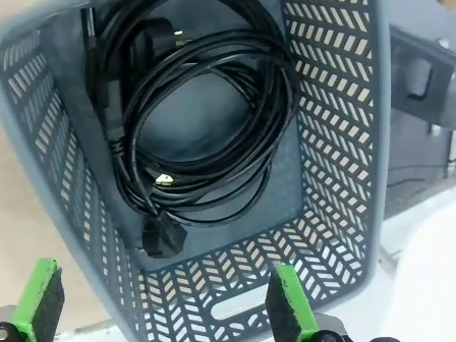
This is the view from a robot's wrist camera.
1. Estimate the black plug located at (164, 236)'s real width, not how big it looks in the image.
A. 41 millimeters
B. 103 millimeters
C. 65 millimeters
A
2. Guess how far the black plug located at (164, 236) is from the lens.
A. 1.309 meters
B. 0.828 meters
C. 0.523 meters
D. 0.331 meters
D
